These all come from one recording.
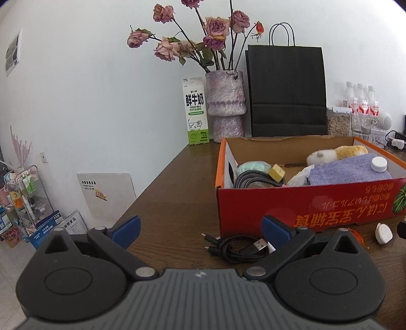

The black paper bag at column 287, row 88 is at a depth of 51 cm.
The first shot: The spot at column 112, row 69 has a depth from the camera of 70 cm.
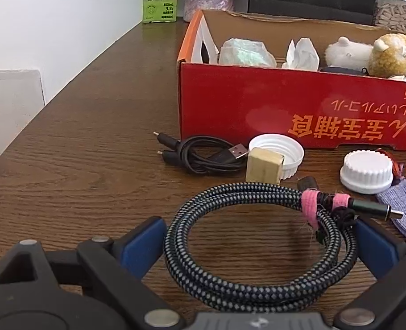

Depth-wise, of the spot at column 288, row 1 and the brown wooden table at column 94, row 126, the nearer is the brown wooden table at column 94, row 126.
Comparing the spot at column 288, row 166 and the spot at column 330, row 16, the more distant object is the spot at column 330, row 16.
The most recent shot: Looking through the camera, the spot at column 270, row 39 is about 43 cm away.
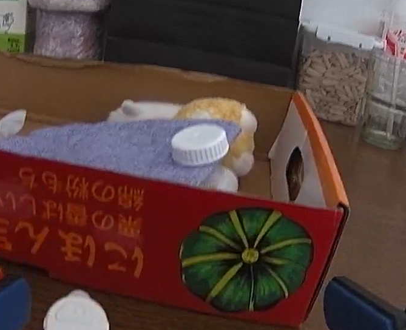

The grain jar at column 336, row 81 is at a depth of 58 cm.
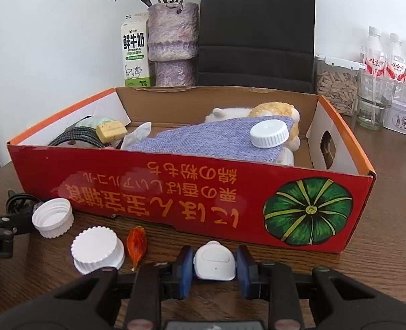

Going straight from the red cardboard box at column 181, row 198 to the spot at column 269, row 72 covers 43 cm.
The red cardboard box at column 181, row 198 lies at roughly 17 cm from the camera.
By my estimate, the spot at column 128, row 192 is 18 cm from the camera.
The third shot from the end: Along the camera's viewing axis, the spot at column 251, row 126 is 26 cm out.
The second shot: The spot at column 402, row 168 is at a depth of 25 cm.
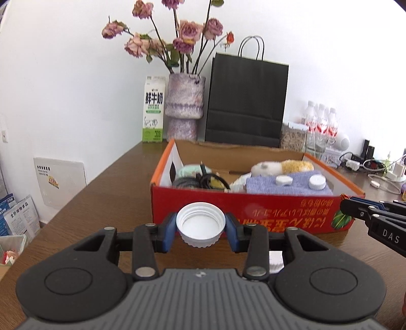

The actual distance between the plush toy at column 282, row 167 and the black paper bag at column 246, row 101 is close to 30 cm.
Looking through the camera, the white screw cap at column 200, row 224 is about 13 cm away.
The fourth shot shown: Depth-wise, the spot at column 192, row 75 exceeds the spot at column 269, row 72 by 11 cm.
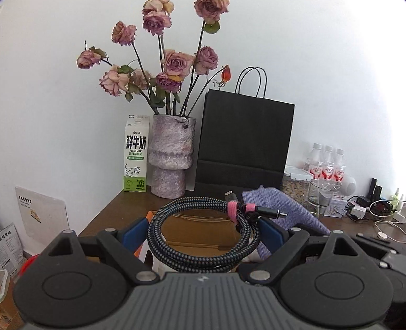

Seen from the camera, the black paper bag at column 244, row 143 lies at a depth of 53 cm.
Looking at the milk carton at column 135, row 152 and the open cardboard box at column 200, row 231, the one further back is the milk carton.
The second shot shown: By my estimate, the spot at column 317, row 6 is 57 cm from the camera.
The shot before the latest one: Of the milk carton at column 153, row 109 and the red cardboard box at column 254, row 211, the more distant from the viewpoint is the milk carton.
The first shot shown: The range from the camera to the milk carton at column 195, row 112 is 62 cm.
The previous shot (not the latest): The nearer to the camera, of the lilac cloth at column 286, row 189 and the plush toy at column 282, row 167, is the lilac cloth.
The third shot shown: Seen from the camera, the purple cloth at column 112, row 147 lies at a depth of 25 cm.
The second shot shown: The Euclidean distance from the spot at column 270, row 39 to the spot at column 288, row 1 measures 22 cm.
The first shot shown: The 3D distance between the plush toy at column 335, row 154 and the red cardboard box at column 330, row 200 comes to 19 cm.
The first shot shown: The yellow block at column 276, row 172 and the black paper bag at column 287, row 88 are 40 cm apart.
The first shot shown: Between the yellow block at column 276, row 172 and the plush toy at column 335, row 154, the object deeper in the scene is the plush toy.
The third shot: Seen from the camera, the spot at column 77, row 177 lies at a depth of 19 cm.
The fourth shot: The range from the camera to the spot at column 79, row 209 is 22 cm.
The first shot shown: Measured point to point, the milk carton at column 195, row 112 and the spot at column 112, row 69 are 47 cm apart.
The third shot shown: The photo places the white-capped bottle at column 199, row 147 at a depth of 23 cm.
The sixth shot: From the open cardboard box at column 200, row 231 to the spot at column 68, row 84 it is 73 cm.
